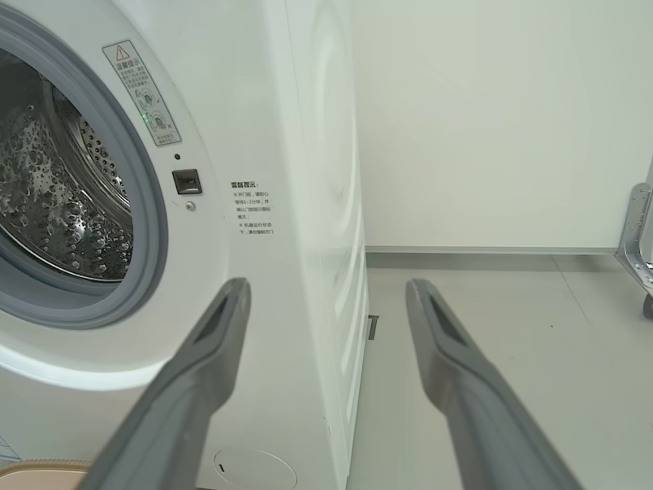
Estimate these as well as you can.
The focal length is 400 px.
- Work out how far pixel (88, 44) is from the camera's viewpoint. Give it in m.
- About 0.292 m
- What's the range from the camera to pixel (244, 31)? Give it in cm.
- About 26.4 cm
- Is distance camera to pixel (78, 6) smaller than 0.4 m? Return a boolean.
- True
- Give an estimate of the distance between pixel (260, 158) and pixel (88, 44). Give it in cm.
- About 15.0 cm
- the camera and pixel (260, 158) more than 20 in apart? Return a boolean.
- False
